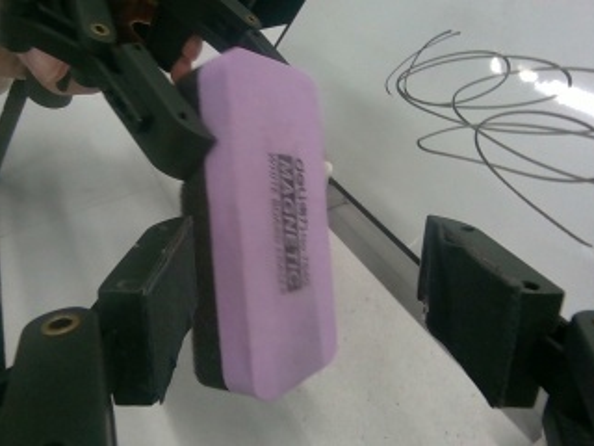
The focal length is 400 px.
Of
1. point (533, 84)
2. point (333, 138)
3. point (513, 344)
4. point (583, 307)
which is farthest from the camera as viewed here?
point (333, 138)

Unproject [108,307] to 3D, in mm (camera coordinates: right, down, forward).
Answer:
(-31, 14, 64)

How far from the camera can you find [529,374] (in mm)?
74

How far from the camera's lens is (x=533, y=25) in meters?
0.192

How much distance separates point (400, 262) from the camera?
0.238 meters

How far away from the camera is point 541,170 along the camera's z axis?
177 millimetres

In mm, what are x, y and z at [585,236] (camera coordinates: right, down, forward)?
(111, 5, 162)

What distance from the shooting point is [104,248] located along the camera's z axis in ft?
0.789

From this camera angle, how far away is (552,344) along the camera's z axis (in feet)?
0.229

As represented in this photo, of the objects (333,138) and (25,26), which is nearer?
(25,26)

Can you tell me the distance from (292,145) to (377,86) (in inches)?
4.97

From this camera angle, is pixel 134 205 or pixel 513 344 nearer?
pixel 513 344

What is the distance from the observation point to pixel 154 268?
72 mm

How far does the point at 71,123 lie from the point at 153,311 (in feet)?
1.121

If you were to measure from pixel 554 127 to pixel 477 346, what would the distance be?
0.137 metres

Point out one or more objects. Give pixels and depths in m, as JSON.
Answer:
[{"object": "eraser", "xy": [270, 231], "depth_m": 0.129}]

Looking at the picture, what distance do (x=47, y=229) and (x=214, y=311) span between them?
187 mm

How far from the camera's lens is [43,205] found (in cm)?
26.7
